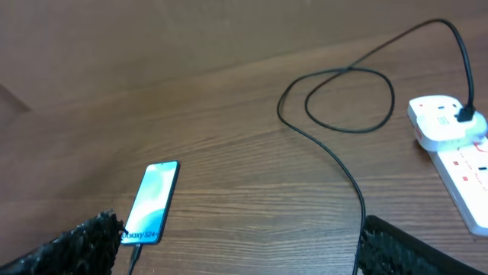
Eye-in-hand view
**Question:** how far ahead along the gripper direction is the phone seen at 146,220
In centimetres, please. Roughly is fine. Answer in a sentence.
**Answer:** Moving straight along its axis, the tool tip reaches the level of the phone seen at 146,220 after 25 cm.

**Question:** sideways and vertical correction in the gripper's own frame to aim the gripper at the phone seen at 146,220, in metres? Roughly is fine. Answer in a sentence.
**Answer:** The sideways and vertical offset from the gripper's axis to the phone seen at 146,220 is 0.16 m left and 0.23 m down.

